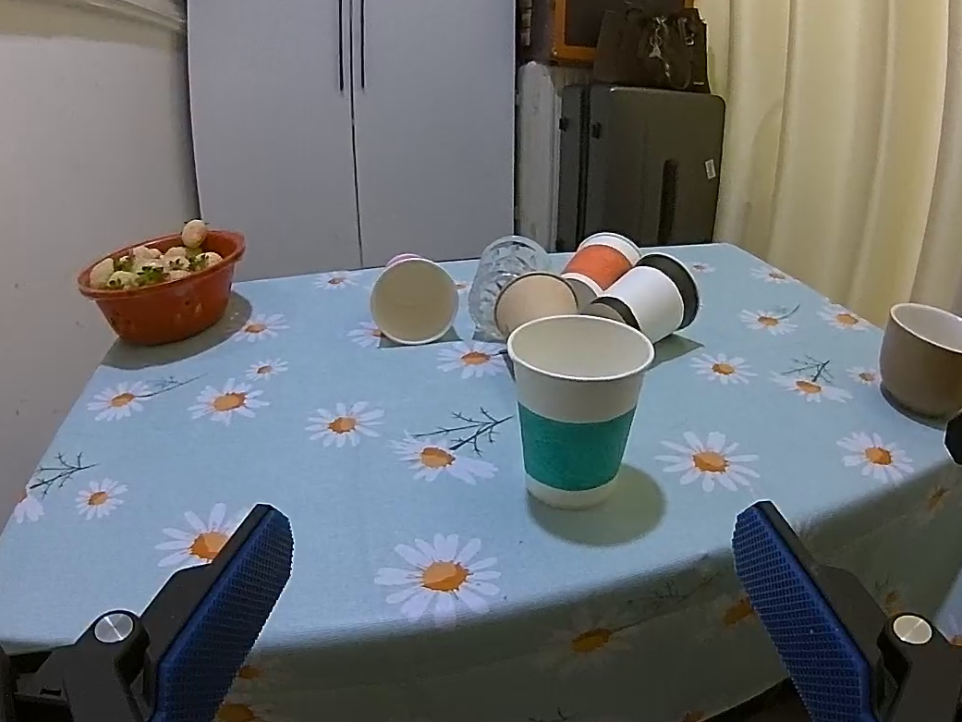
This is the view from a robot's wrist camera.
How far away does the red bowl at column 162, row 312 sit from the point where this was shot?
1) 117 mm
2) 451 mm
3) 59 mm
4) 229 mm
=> 2
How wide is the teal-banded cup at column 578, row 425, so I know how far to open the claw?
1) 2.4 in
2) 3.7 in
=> 1
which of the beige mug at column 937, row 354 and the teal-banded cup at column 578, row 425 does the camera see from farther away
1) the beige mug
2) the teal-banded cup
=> 1
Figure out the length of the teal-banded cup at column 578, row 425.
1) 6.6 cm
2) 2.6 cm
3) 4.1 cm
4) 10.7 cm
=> 4
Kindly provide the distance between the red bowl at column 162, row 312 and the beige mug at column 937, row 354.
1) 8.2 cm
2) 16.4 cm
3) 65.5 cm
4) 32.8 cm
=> 3
